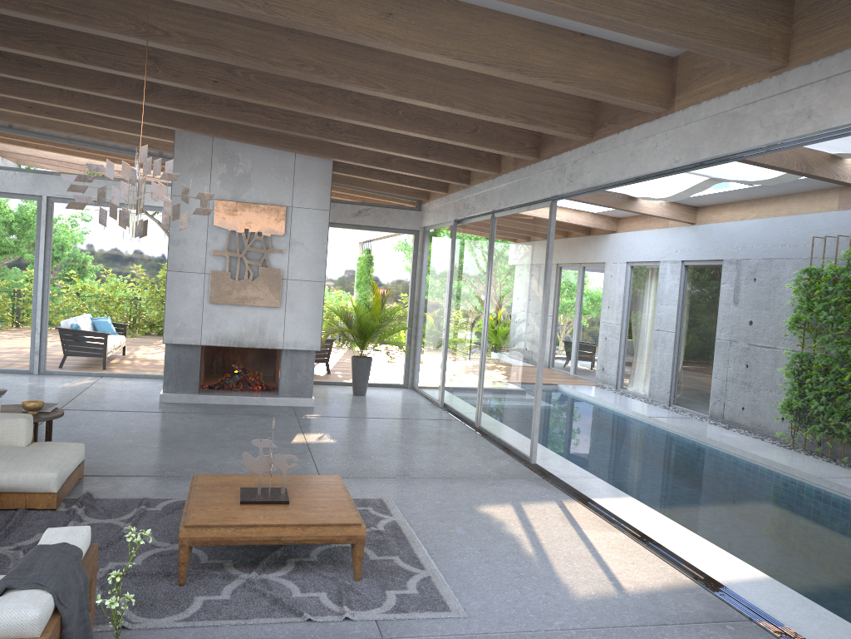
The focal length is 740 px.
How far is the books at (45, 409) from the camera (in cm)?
650.6
